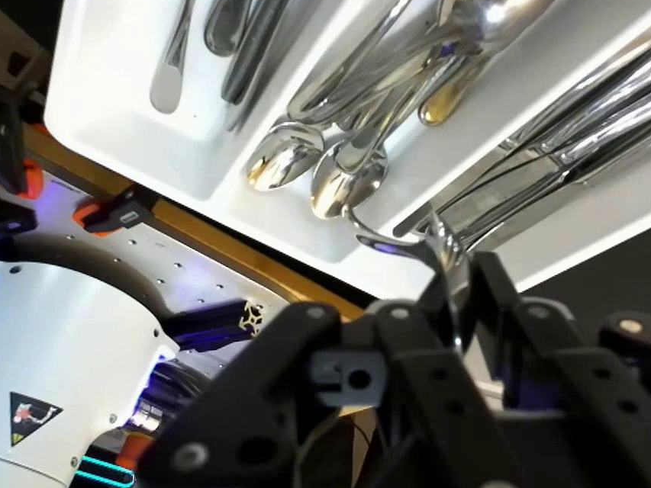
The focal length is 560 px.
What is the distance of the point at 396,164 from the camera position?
0.333m

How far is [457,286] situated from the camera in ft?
0.475

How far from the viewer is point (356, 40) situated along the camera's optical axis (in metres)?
0.263

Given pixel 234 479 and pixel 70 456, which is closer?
pixel 234 479

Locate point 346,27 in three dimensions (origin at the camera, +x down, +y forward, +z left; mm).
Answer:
(-98, 253, -10)

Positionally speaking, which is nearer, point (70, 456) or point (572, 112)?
point (572, 112)

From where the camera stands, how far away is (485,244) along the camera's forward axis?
367 mm

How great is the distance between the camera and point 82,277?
464 millimetres

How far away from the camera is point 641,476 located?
0.233 ft

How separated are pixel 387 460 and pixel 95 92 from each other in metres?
0.288

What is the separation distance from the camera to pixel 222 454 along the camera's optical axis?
87 millimetres

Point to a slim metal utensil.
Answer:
(401, 247)

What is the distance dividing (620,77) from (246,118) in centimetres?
19.3

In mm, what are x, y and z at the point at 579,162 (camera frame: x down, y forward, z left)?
(-44, 295, -139)

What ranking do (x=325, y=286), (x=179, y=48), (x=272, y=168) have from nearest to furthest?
(x=179, y=48) → (x=272, y=168) → (x=325, y=286)

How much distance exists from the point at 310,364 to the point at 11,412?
1.270 ft

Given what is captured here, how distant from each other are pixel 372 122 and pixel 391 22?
0.217ft

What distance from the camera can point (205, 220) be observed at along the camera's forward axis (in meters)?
0.472
